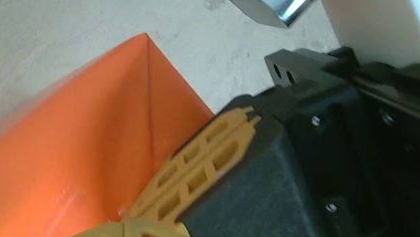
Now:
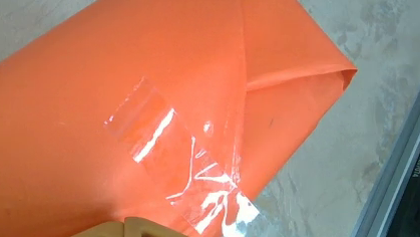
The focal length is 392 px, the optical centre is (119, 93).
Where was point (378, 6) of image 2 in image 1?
[310, 45]
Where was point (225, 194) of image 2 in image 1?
out of view
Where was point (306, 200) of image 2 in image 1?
hidden
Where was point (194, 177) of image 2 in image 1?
out of view
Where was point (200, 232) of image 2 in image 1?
out of view
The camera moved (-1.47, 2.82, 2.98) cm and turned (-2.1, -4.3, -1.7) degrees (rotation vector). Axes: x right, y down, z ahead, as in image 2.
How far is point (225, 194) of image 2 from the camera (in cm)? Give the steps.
In image 1: out of view, so can't triangulate
Depth by eye ≈ 10.8 cm
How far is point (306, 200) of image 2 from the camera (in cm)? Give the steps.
In image 1: hidden, so can't triangulate
Depth by eye ≈ 33.6 cm
